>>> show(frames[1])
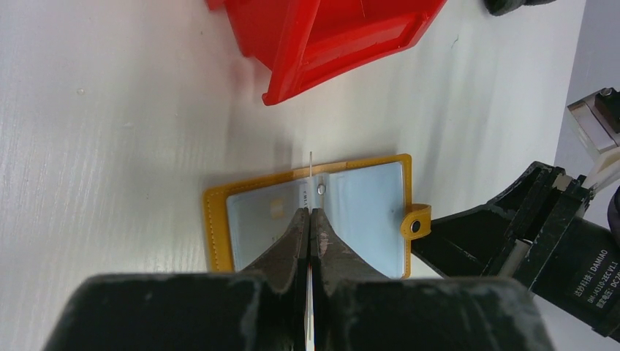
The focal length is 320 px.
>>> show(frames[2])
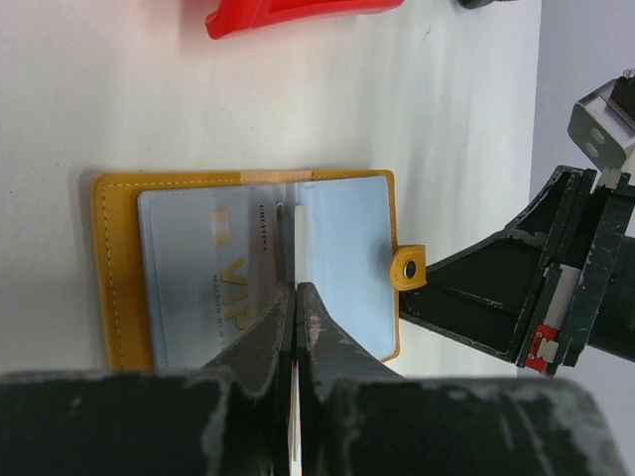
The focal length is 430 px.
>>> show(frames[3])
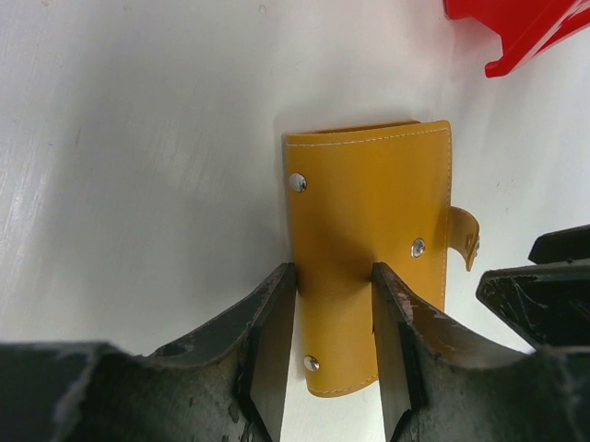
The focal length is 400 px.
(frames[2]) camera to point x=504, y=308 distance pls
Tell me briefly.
Roughly 21.4cm from the viewpoint.
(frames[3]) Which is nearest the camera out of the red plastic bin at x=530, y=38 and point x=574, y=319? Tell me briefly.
Point x=574, y=319, by the look of it.
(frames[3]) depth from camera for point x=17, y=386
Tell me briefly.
I'd say 3.3cm.
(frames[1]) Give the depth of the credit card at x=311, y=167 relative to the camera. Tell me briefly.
I'd say 20.8cm.
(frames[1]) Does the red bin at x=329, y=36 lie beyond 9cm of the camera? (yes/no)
yes
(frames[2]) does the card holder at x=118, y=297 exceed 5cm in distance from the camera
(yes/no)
yes
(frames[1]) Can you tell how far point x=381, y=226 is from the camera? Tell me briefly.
Around 24.8cm.
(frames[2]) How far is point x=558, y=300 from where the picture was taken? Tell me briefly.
The depth is 19.1cm.
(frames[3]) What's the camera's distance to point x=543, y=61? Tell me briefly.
Point x=543, y=61 sits about 22.0cm away.
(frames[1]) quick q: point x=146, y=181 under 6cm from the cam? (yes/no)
no
